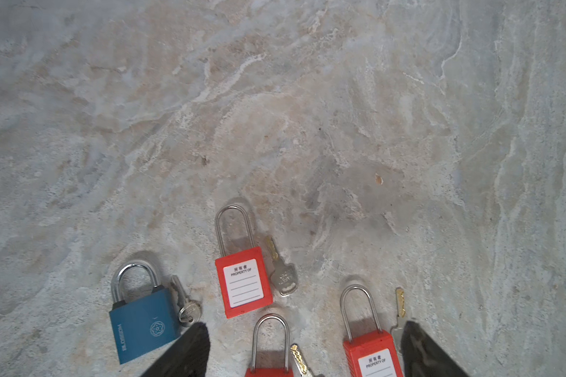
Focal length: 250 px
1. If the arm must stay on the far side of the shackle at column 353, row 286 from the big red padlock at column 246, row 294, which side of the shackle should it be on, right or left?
right
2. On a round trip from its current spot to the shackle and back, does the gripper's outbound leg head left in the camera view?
no
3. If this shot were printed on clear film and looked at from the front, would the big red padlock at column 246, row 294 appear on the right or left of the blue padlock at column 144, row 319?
right
